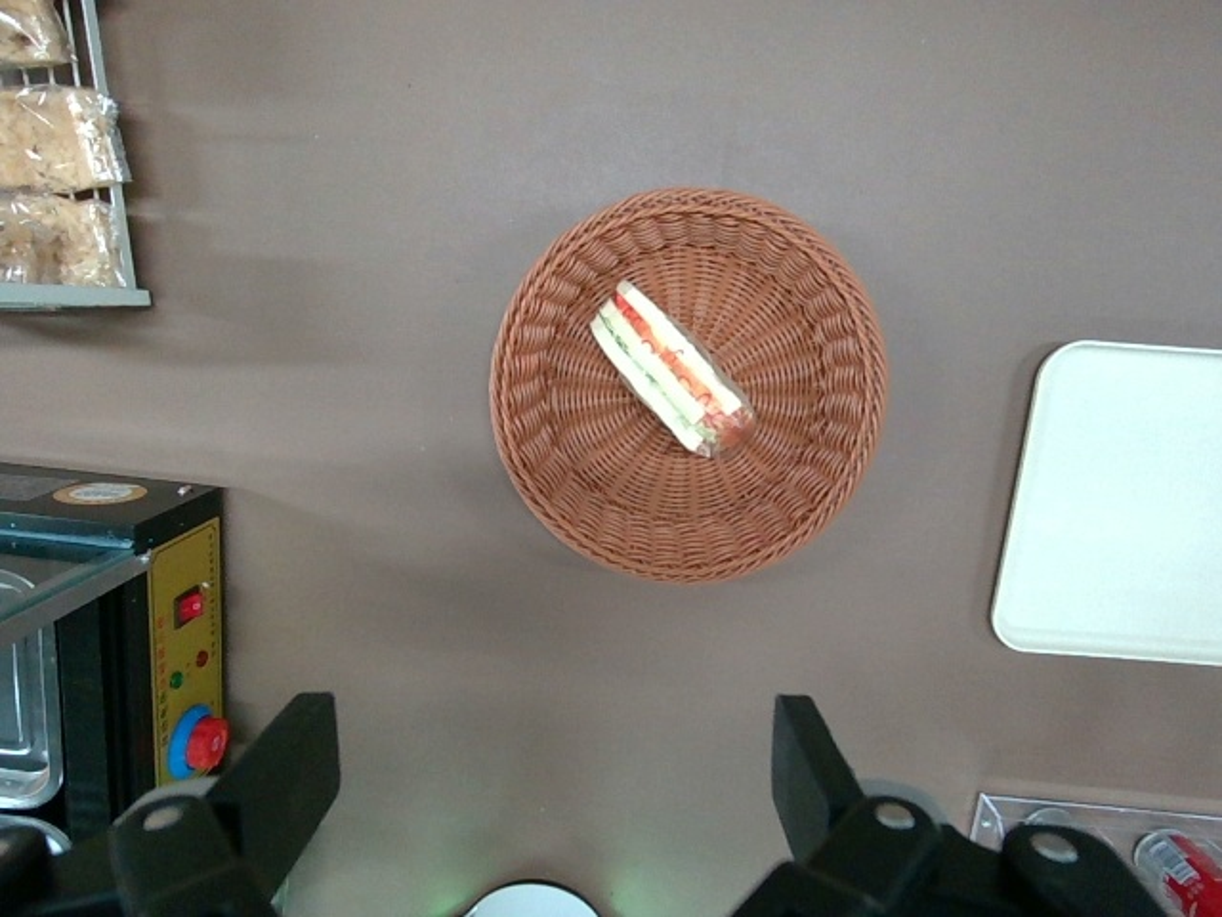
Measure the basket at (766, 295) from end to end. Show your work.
Real size ≈ 29.1 cm
Edge pixels: (491, 385), (884, 385)
Apparent size = 884 - 491 = 393 px
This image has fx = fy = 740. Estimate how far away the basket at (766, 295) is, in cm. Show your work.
Depth = focal length * real size / apparent size = 740 * 29.1 / 393 = 54.8 cm
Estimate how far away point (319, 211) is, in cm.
58.3
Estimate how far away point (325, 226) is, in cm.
58.5
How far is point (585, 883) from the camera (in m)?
0.70
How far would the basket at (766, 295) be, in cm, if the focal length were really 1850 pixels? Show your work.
Depth = focal length * real size / apparent size = 1850 * 29.1 / 393 = 137.0 cm
